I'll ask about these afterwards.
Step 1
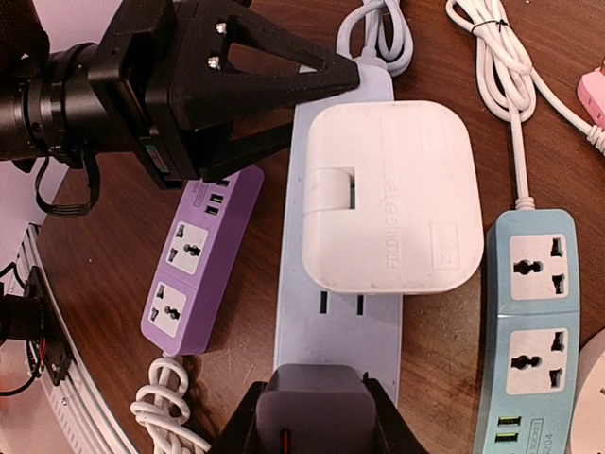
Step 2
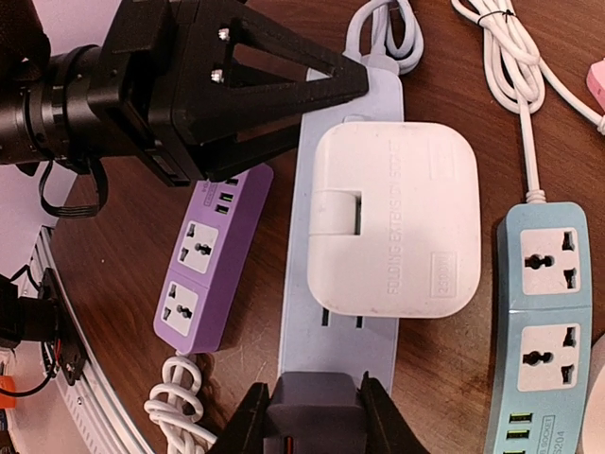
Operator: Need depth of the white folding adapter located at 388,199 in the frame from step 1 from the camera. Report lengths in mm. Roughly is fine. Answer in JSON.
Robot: {"result_mm": 88}
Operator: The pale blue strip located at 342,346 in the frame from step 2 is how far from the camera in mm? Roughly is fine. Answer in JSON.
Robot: {"result_mm": 106}
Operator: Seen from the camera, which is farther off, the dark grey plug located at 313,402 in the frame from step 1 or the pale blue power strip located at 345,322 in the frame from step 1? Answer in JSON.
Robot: {"result": "pale blue power strip"}
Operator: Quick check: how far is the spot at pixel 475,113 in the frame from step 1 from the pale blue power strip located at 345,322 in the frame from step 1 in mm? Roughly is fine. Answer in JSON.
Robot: {"result_mm": 184}
